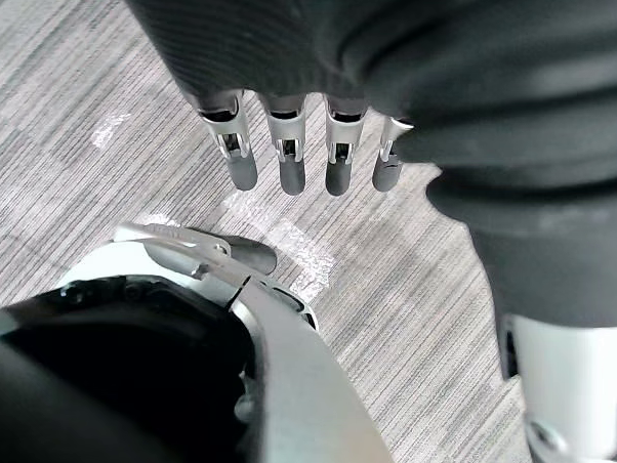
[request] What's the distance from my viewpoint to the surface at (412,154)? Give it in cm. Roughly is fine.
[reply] 5 cm
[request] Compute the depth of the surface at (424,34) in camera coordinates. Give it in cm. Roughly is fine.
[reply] 4 cm
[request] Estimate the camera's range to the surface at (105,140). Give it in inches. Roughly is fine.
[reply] 21 in
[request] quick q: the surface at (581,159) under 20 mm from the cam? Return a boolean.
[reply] false
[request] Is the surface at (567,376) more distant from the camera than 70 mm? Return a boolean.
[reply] false
